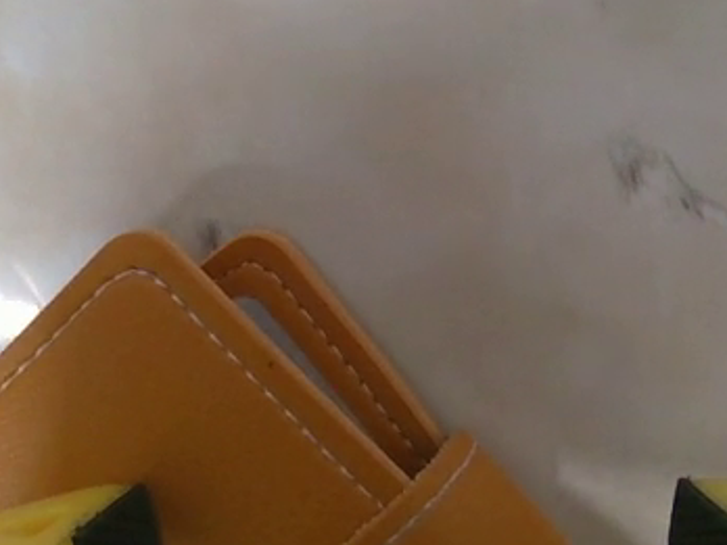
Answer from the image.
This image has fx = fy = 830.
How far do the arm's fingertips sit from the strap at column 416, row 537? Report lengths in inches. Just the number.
0.1
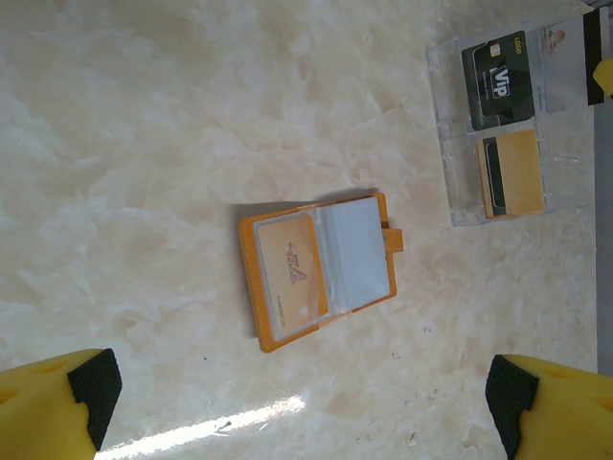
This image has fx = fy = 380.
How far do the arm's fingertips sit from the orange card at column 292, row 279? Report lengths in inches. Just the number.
8.2
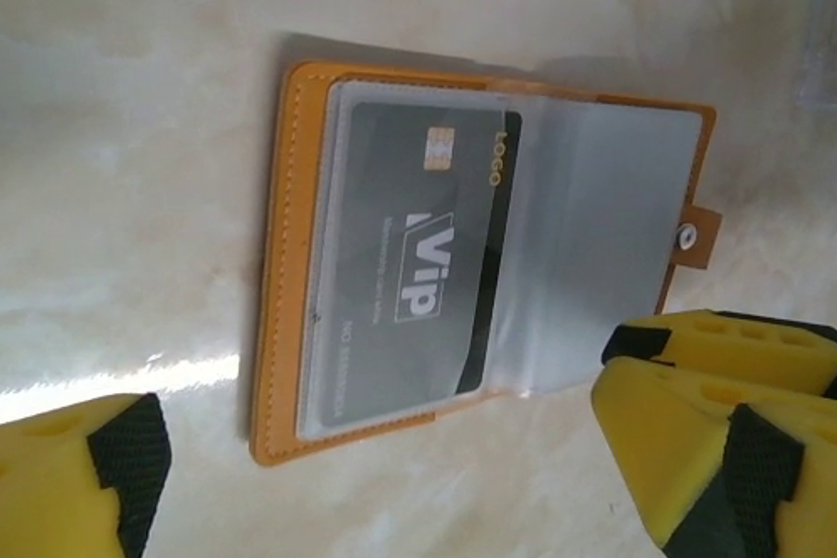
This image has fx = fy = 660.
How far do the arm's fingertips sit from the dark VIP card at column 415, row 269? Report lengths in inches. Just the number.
3.3
